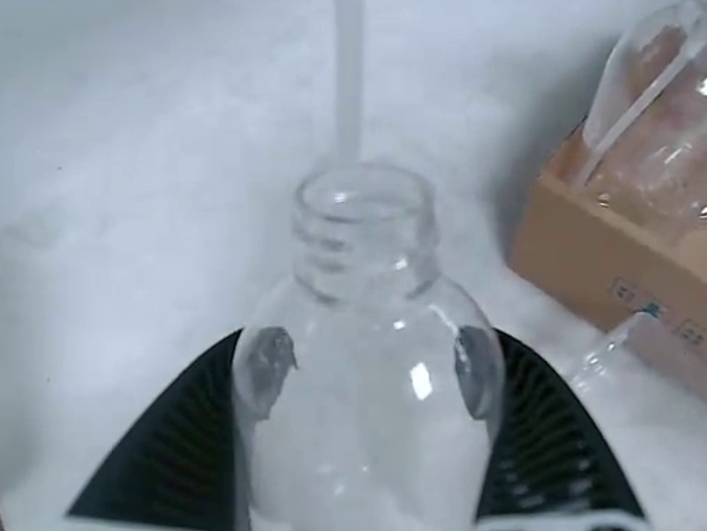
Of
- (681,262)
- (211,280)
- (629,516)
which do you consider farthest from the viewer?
(211,280)

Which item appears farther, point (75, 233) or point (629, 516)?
point (75, 233)

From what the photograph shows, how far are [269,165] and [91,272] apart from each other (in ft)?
0.297

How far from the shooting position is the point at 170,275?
25.7 cm

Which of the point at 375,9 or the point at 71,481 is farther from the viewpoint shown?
the point at 375,9

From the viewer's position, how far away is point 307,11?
1.211 ft

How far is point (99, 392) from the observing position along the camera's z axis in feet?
0.746

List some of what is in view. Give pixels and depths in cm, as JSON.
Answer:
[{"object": "thin white tube", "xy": [346, 48], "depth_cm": 35.2}]

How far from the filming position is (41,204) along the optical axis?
28.0cm

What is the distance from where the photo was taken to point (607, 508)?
83 millimetres

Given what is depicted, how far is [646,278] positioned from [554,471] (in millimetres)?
120

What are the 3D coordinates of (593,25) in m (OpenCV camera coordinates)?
(0.137, -0.137, 0.354)

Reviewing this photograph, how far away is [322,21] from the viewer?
366mm

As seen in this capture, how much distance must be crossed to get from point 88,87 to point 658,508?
1.023ft

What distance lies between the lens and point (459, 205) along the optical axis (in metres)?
0.279

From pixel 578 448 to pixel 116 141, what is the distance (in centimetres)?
26.9

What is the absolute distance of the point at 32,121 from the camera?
1.018 feet

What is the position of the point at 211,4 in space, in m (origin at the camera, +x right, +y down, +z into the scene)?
(-0.081, -0.149, 0.367)
